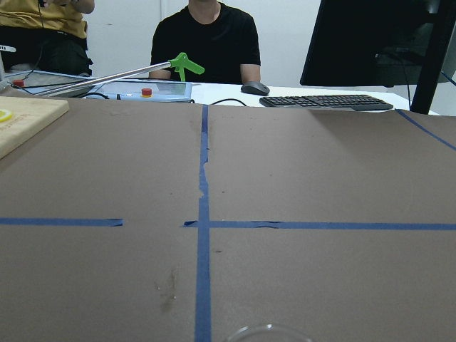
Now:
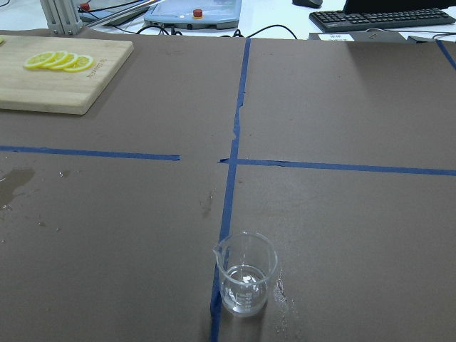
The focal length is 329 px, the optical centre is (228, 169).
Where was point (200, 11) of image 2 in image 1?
[149, 89]
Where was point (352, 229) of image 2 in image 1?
[403, 311]
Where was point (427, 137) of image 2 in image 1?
[434, 190]
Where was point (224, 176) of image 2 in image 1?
[192, 244]
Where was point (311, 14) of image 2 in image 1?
[261, 99]
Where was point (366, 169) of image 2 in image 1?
[384, 227]
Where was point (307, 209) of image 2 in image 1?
[326, 285]
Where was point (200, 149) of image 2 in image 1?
[154, 210]
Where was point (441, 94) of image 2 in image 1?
[423, 151]
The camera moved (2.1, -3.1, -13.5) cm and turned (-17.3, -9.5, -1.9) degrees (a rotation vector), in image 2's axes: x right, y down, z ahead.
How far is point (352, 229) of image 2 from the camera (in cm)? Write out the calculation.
Same point in image 1: (403, 311)
Lens distortion: small
With the camera's turn undone = (403, 311) rotated by (17.3, 9.5, 1.9) degrees = (458, 219)
Shift in x = 458 − 352 = 106 px
Pixels from centre = 458 − 228 = 230 px
Depth = (focal length × move right − pixels from centre × move ahead) ÷ shift = (329 × 2.1 − 230 × (-13.5)) ÷ 106 = (690.9 − (-3105)) ÷ 106 = 3795.9 ÷ 106 = 35.8 cm
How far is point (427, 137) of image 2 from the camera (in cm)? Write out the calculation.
Same point in image 1: (434, 190)
Lens distortion: small
With the camera's turn undone = (434, 190) rotated by (17.3, 9.5, 1.9) degrees = (527, 94)
Shift in x = 527 − 427 = 100 px
Pixels from centre = 527 − 228 = 299 px
Depth = (focal length × move right − pixels from centre × move ahead) ÷ shift = (329 × 2.1 − 299 × (-13.5)) ÷ 100 = (690.9 − (-4036.5)) ÷ 100 = 4727.4 ÷ 100 = 47.3 cm
